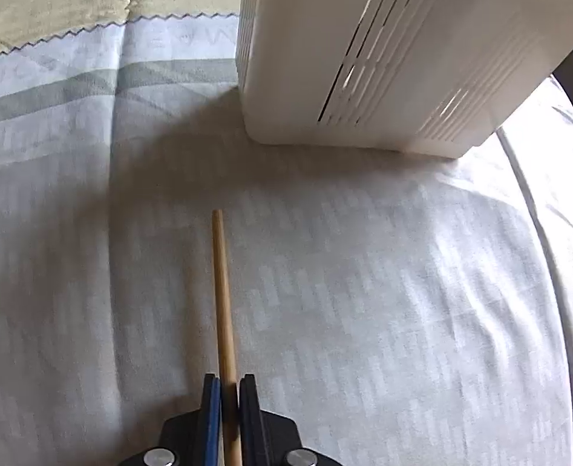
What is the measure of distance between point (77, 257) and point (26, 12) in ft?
0.755

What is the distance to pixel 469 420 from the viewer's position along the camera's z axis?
142 mm

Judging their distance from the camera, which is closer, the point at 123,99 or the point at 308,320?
the point at 308,320

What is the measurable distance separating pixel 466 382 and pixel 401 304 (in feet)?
0.165

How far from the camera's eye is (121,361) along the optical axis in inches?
4.76

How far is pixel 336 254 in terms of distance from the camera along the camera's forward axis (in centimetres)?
15.9

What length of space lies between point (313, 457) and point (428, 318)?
0.102 metres

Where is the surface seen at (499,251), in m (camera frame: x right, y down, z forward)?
(0.121, 0.005, 0.187)

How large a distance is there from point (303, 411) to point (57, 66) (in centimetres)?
22.7

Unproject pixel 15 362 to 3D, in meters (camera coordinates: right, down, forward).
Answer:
(-0.104, 0.047, 0.109)

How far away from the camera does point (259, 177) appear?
16.8 cm

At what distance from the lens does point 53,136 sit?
156 mm

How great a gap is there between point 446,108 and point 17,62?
247 millimetres

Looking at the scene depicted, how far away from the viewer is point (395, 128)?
0.570 feet

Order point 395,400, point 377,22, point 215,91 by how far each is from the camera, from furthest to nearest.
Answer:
point 215,91, point 395,400, point 377,22

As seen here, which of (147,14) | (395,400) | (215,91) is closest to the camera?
(395,400)

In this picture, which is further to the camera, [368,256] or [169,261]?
[368,256]

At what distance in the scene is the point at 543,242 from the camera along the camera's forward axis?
0.660 feet

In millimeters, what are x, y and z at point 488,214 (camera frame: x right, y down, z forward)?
(118, -15, 195)

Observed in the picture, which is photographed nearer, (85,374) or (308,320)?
(85,374)

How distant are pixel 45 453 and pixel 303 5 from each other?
18.1 centimetres

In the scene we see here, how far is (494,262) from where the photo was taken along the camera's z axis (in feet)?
0.598

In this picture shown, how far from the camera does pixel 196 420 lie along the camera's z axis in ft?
0.293
